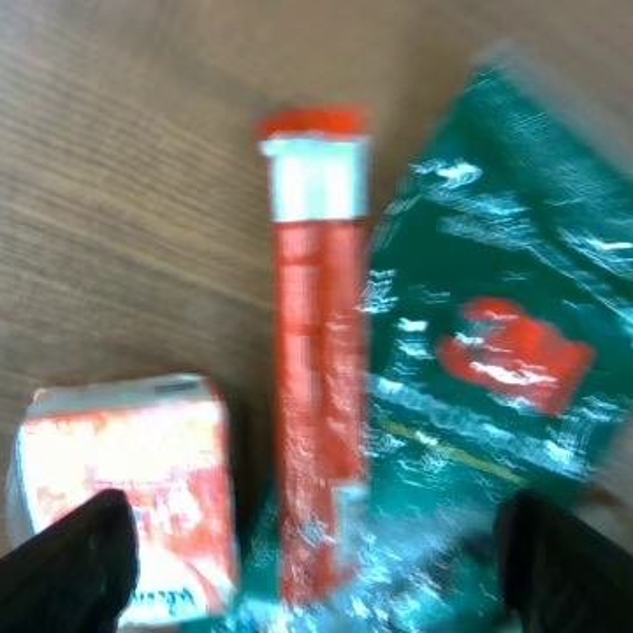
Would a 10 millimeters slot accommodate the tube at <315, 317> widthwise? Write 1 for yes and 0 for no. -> 0
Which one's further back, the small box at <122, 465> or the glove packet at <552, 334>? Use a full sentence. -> Checking the small box at <122, 465> against the glove packet at <552, 334>, the farther from the camera turns out to be the glove packet.
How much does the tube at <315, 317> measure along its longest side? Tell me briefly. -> At its longest, the tube at <315, 317> measures roughly 150 millimeters.
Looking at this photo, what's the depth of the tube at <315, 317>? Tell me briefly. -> The depth of the tube at <315, 317> is 164 millimeters.
